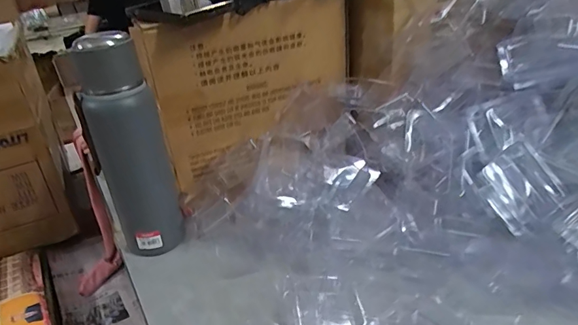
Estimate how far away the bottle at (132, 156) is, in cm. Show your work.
Edge pixels: (93, 33), (162, 254)
True size ≈ 28.6 cm
Size in the image = √((162 - 93)² + (254 - 33)²) = 232 px
Focal length ≈ 440 px
Distance from the camera = focal length × true size / size in the image = 440 × 28.6 / 232 = 54.2 cm
